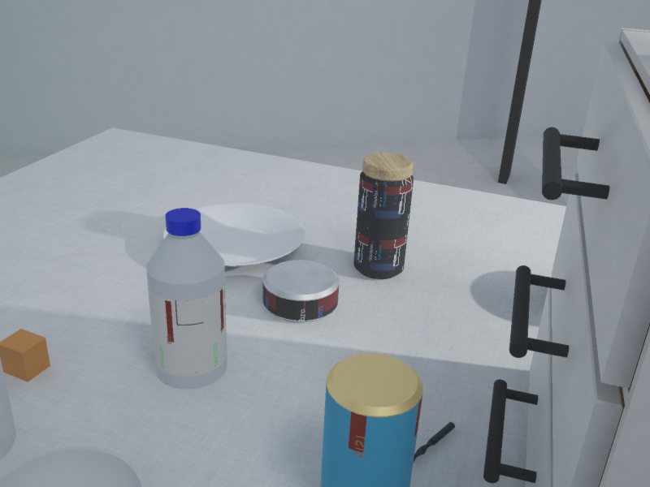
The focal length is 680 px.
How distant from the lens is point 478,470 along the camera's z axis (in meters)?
0.558

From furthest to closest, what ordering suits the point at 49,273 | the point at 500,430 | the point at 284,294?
the point at 49,273
the point at 284,294
the point at 500,430

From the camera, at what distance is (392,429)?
44.4 centimetres

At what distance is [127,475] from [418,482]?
0.737 ft

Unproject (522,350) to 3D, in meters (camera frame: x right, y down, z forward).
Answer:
(0.123, 0.067, 0.425)

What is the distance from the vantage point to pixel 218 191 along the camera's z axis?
1047 mm

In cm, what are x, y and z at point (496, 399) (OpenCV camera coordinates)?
(13.6, 12.4, 54.2)

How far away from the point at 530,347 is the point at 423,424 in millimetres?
203

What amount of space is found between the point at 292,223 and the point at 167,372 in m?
0.336

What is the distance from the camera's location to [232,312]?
2.461 feet

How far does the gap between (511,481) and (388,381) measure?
0.169 m

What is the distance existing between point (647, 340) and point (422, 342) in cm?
43.7

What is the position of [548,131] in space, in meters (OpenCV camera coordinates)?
(0.151, -0.076, 0.459)

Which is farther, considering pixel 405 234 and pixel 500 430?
pixel 405 234

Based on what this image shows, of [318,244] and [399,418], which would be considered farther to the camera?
[318,244]

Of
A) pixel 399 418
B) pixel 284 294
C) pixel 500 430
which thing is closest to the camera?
pixel 399 418

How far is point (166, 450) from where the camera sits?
56.2 centimetres

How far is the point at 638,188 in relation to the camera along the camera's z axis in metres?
0.298

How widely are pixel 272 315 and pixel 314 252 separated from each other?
0.512ft

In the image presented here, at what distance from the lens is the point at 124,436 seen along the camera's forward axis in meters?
0.575

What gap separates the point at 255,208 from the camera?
0.950 metres

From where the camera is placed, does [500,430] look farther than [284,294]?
No

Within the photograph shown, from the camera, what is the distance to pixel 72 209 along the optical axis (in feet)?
3.173
